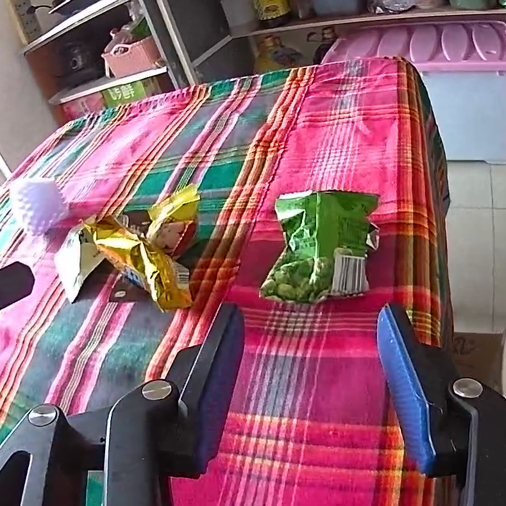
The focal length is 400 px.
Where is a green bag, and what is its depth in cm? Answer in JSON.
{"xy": [324, 257], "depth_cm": 19.9}
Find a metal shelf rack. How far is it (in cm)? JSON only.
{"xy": [428, 14], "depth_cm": 97.0}
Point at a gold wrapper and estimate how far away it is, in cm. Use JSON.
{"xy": [144, 251], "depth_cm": 21.9}
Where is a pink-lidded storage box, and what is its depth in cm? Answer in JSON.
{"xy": [446, 93], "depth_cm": 89.5}
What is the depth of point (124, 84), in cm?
119.2
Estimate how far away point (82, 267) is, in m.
0.261
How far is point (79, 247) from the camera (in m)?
0.270
